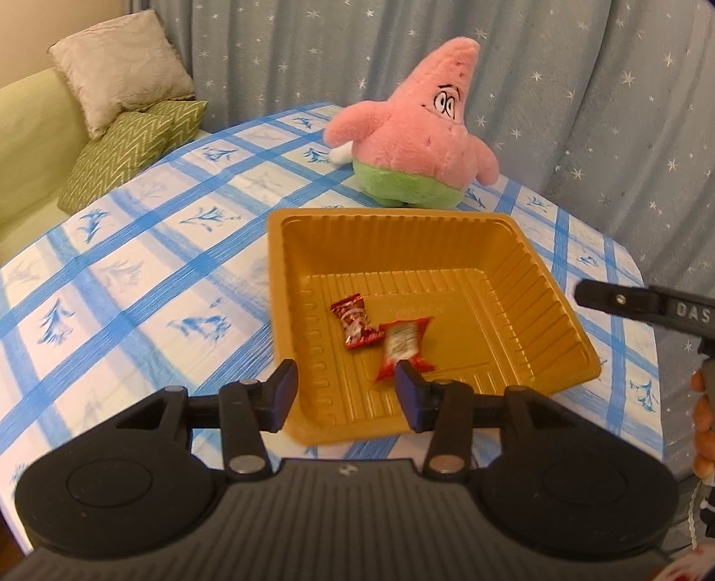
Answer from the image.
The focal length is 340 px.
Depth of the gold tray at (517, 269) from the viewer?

roughly 34.6 cm

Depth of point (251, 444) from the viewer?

roughly 6.6 cm

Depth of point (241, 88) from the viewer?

roughly 89.7 cm

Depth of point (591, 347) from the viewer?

roughly 25.9 cm

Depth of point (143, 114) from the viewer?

roughly 74.4 cm

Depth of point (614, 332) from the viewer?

roughly 37.3 cm

